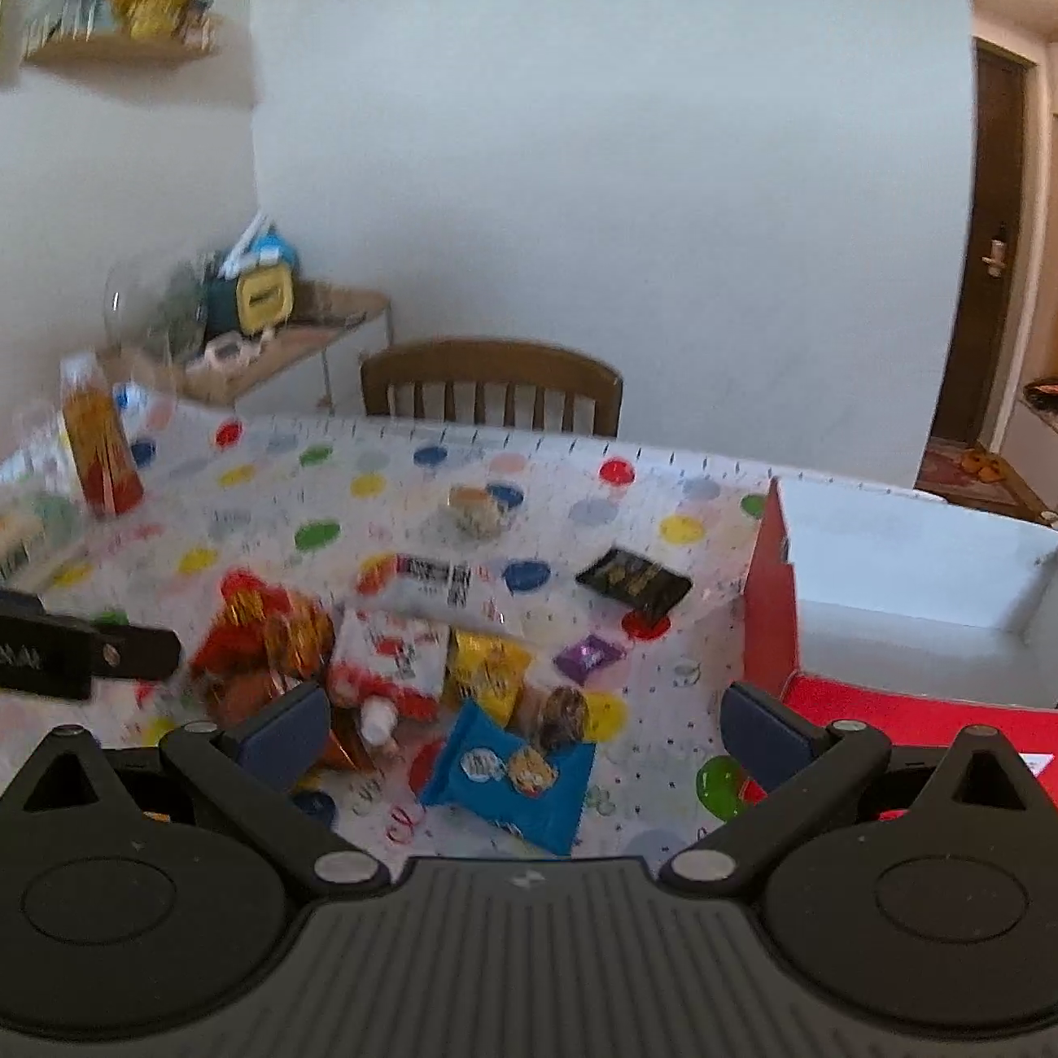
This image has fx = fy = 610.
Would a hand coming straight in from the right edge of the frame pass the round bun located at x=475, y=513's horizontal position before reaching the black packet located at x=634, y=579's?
No.
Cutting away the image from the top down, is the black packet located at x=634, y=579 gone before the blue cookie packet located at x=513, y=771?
Yes.
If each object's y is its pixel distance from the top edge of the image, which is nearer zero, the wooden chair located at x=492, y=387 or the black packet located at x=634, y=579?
The wooden chair.
